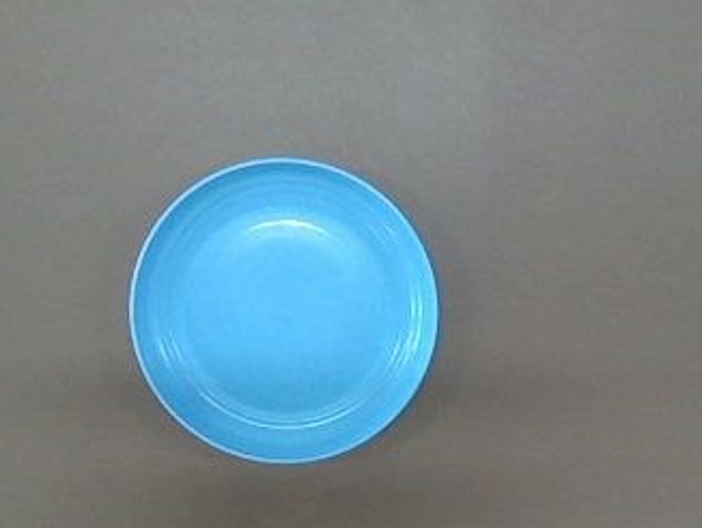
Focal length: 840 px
- the point at <93, 360> distance from lens (centimetres): 55.6
- the point at <362, 100> to the point at <100, 37> straight line (centimetres): 17.2
- the point at <229, 207> camera range (centimetres): 54.2
- the point at <227, 386> distance from viewpoint (centimetres): 55.1
- camera depth of the point at <259, 201> (centimetres): 54.4
- the point at <220, 201> camera range (centimetres): 53.9
- true distance the point at <229, 207> to the point at <93, 360> (centimetres): 13.9
